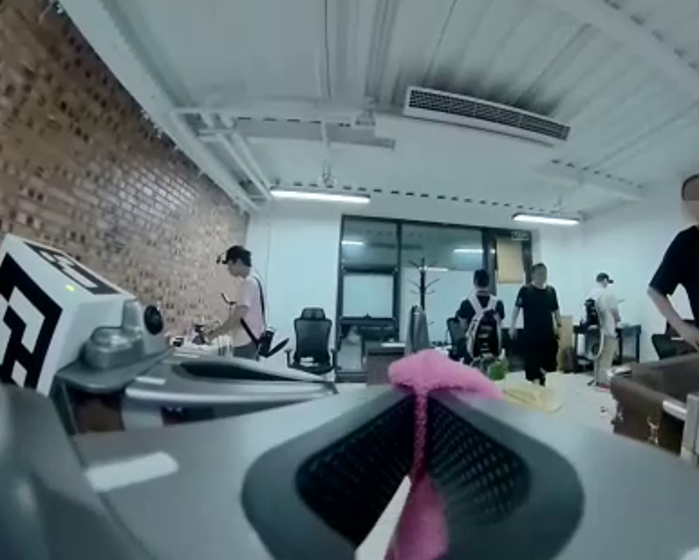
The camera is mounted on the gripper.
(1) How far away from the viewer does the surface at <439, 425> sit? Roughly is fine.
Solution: 11 cm.
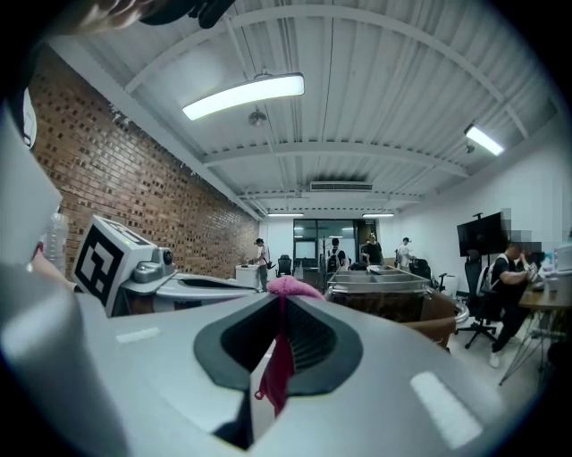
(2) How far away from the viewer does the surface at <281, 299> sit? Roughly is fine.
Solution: 10 cm.
